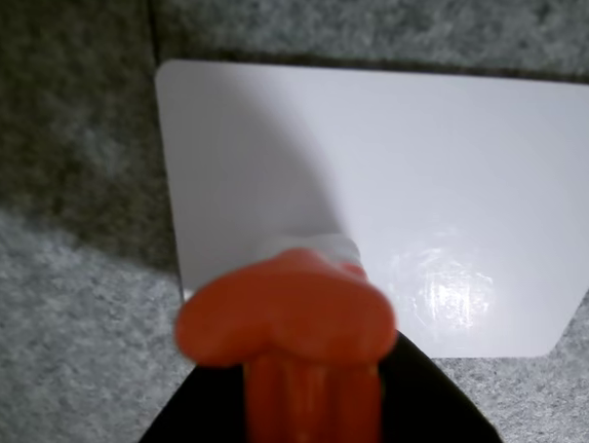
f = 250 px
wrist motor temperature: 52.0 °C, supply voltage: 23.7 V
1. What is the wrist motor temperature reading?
52.0 °C
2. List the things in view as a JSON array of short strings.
["red-orange object with a rounded top", "white card-like sheet", "black part at the bottom edge", "speckled grey surface"]
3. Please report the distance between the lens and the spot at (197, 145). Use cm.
10.2 cm
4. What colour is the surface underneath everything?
Speckled grey
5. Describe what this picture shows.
A red-orange object with a rounded top is in front of a glossy white card-like sheet lying on a speckled grey surface.
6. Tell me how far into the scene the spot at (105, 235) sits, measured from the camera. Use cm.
11.7 cm
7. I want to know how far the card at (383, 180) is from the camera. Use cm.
10.8 cm
